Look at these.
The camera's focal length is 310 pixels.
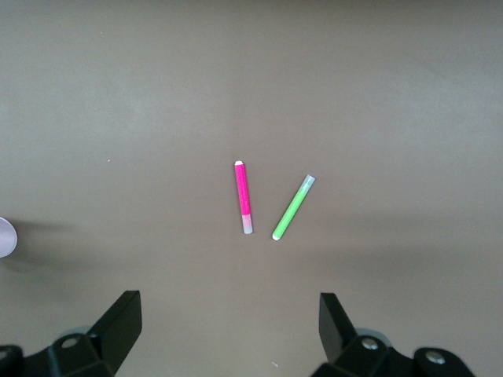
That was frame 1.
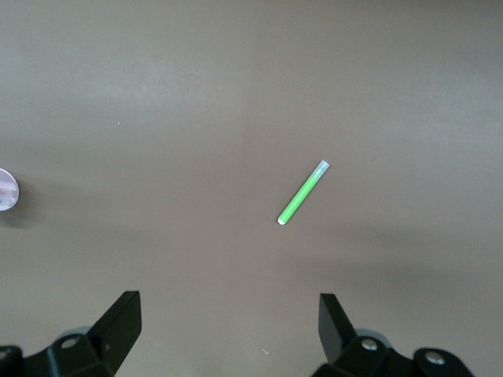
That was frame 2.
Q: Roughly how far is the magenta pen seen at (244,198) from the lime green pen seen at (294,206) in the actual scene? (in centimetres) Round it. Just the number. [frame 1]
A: 9
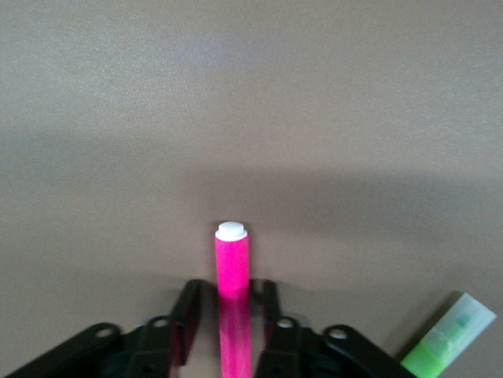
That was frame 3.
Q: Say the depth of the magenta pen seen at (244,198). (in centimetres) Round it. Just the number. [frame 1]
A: 54
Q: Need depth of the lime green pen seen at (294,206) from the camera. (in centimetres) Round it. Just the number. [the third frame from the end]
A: 55
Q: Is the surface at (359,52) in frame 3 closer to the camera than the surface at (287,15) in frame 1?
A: Yes.
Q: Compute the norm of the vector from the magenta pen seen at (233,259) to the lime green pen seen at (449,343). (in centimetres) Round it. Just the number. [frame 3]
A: 12
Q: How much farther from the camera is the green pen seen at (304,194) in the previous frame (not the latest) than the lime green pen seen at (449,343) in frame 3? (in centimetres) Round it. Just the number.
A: 37
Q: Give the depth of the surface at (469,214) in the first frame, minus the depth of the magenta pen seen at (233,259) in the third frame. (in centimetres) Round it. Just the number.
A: 41
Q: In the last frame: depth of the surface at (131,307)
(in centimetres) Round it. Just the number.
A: 16
